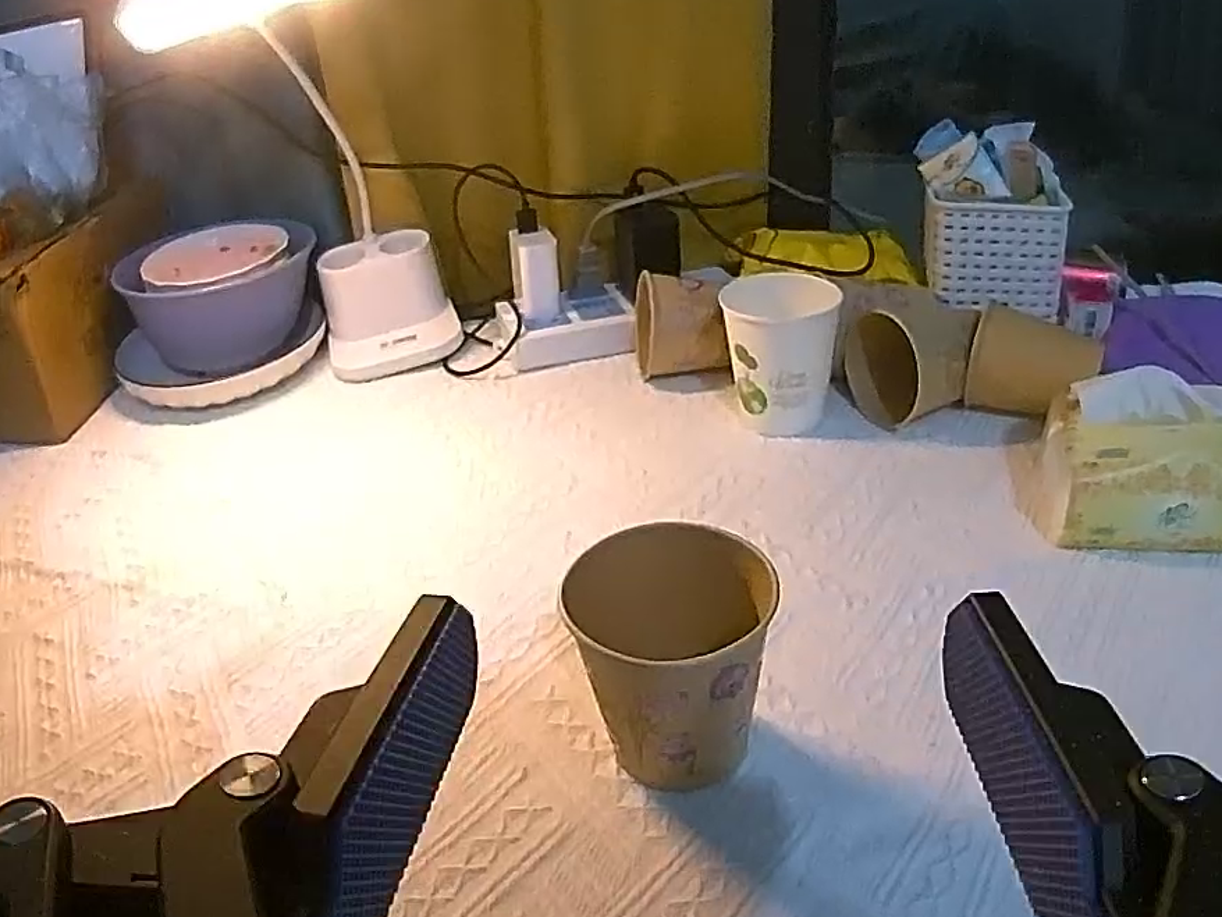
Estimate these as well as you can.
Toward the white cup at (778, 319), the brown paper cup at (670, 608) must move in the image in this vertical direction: up.
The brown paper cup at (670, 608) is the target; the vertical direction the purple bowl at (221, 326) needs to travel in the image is down.
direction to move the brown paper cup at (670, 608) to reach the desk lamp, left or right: left
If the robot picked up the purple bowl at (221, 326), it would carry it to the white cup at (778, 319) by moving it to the right in the frame.
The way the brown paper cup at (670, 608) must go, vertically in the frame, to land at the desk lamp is up.
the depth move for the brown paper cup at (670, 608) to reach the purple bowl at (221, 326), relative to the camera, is farther
